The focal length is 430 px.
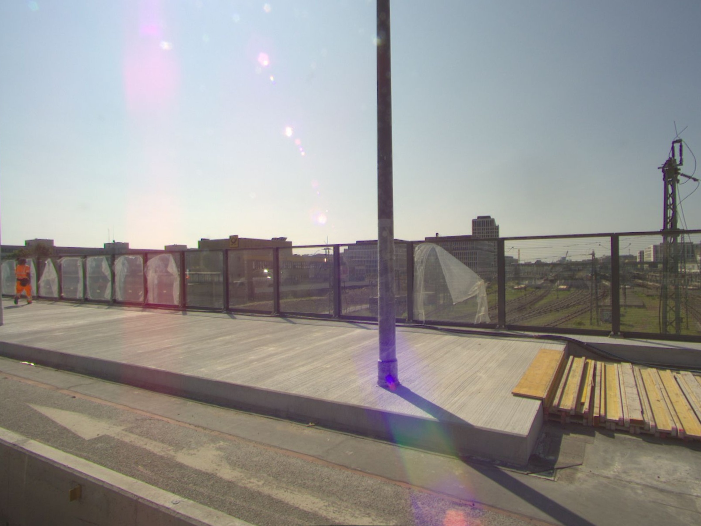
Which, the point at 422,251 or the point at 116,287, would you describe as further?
the point at 116,287

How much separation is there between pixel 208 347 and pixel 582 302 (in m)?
6.88

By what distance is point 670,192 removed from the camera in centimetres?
1637

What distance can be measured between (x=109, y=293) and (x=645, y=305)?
16.6 meters

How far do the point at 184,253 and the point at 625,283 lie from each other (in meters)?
12.2

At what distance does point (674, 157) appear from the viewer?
16201 mm

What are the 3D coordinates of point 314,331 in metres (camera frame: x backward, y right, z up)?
(-8.97, -0.74, -1.38)

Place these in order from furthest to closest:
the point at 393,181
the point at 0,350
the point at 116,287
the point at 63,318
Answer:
the point at 116,287
the point at 63,318
the point at 0,350
the point at 393,181

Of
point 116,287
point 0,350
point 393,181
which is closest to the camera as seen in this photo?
point 393,181

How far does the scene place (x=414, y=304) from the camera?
964 centimetres

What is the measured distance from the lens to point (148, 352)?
7.21 m

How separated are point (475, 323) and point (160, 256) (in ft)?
35.2

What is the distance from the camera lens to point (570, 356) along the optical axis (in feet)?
24.2

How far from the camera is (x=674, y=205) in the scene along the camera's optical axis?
16308 millimetres

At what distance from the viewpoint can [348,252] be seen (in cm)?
1073

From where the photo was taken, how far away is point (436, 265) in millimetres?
9483

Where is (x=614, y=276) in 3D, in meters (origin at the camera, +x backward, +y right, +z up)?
(-7.72, 4.73, -0.24)

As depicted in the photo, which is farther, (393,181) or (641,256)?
(641,256)

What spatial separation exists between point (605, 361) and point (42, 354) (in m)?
9.90

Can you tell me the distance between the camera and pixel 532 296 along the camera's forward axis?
847 centimetres

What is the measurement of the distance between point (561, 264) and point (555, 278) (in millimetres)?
281

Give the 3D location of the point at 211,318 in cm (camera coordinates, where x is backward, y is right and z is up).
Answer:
(-1130, -366, -141)
